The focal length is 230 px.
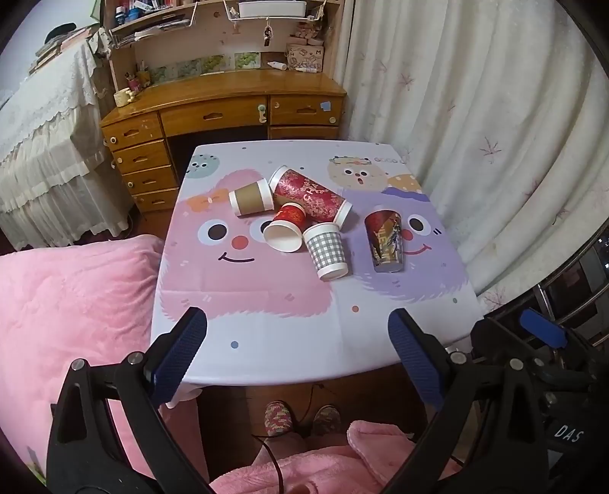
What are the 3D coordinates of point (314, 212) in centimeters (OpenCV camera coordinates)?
(3.2, -6.2, 47.0)

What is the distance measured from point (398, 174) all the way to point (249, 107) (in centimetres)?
72.3

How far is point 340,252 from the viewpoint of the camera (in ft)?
1.328

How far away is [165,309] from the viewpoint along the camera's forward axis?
0.368 m

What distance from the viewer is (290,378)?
326 mm

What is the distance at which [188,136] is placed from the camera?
1000mm

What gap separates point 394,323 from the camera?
106mm

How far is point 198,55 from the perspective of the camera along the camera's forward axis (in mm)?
1053

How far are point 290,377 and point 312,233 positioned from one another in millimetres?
250

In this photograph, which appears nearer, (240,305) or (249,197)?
(240,305)

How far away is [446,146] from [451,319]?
479mm

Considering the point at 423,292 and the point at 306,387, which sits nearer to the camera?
the point at 423,292

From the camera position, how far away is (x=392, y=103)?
26.41 inches

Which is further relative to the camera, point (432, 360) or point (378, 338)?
point (378, 338)

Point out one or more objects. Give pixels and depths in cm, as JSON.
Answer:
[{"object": "cartoon cloth", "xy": [267, 334], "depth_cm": 36.4}, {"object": "grey checked cup", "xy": [326, 249], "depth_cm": 40.1}, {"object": "brown cup", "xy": [252, 198], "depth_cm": 47.2}, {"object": "white curtain", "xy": [476, 114], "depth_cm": 35.1}, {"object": "dark printed cup", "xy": [385, 238], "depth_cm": 42.1}, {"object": "small red cup", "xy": [286, 228], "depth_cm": 42.2}]

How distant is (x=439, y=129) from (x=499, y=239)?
37.1cm

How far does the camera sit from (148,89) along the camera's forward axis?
1024mm

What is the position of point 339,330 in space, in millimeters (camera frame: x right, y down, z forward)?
(69, 150, 378)
